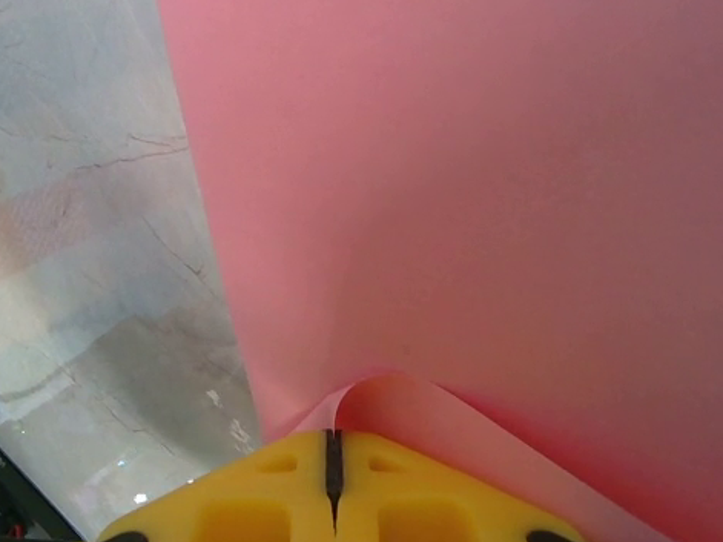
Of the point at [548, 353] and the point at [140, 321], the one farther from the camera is the point at [140, 321].
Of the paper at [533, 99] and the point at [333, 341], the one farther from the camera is the point at [333, 341].
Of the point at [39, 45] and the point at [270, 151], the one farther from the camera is the point at [39, 45].
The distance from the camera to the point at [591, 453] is 0.07m.
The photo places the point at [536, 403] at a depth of 0.07m.
